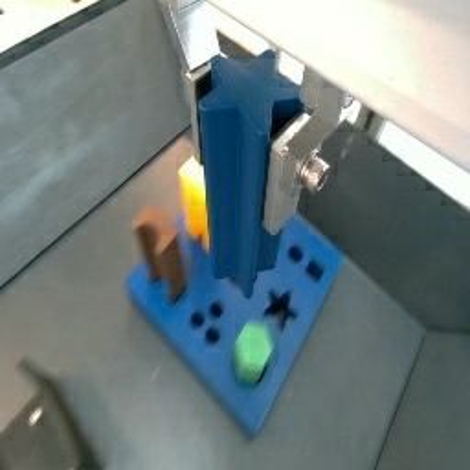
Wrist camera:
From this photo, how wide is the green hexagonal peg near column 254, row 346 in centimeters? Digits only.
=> 3.9
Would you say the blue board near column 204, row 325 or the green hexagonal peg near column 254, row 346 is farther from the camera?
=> blue board
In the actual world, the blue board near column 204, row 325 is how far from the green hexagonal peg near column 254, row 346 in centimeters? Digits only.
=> 8.5
